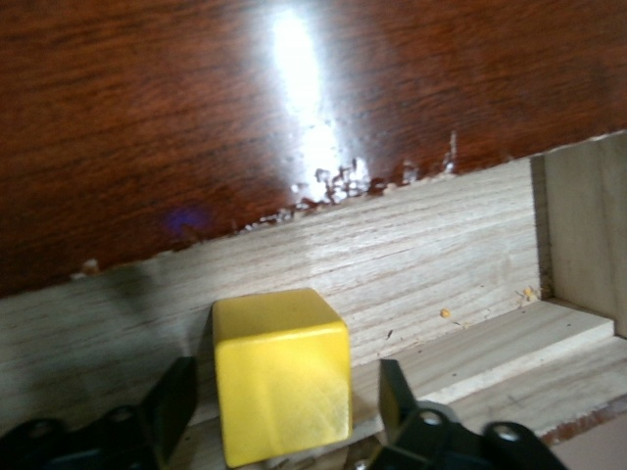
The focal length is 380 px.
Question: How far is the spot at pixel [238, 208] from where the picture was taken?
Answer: approximately 3.4 in

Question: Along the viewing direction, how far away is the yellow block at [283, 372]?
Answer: approximately 5.4 in

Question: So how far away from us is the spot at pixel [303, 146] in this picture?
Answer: approximately 3.5 in

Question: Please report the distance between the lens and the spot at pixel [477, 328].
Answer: approximately 8.4 in

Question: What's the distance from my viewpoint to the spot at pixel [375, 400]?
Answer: approximately 6.8 in

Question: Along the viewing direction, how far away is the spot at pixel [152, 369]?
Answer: approximately 6.8 in

